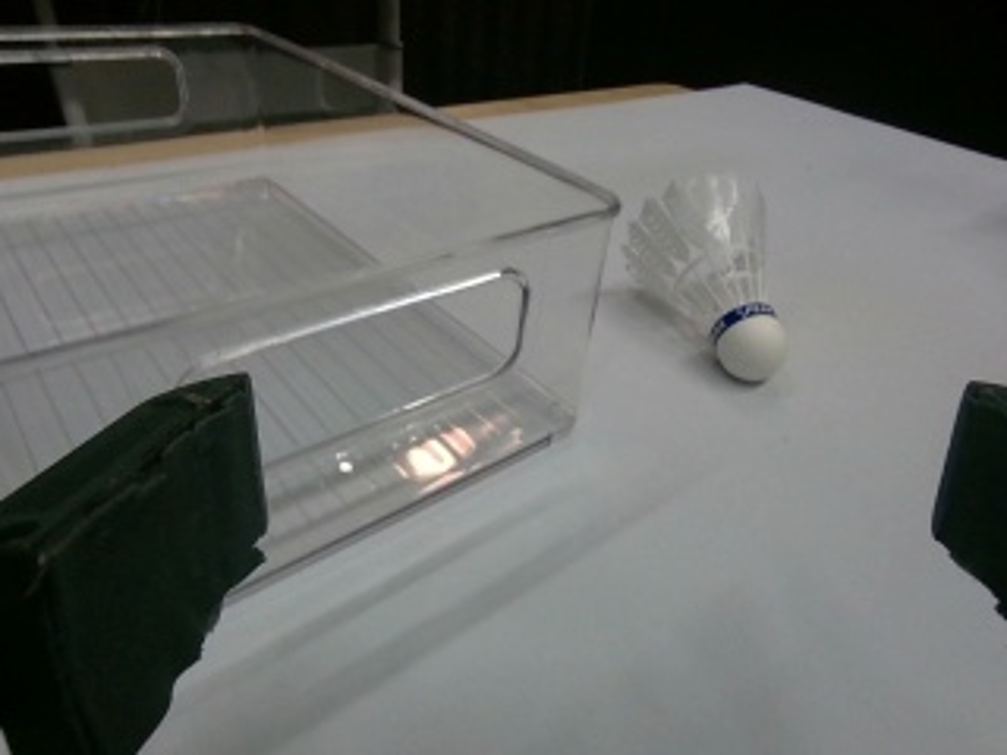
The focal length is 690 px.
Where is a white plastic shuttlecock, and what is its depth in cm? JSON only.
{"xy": [693, 250], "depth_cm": 27.0}
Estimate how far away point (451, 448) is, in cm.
19.3
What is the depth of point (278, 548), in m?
0.166
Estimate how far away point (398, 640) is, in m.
0.160
